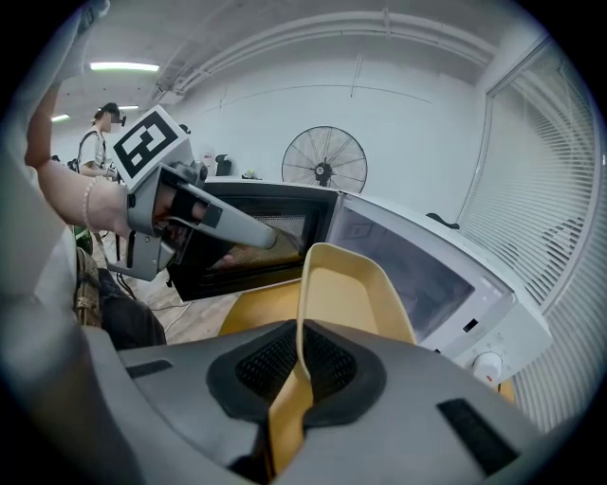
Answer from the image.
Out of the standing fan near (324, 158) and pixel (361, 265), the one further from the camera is the standing fan near (324, 158).
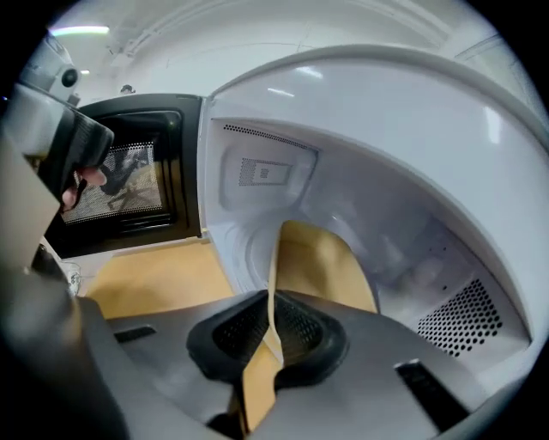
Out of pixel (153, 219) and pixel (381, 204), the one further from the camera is pixel (381, 204).
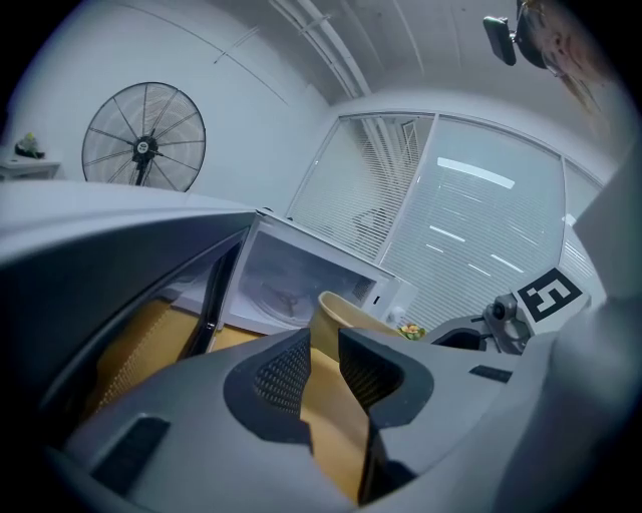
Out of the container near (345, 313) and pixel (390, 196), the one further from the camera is pixel (390, 196).
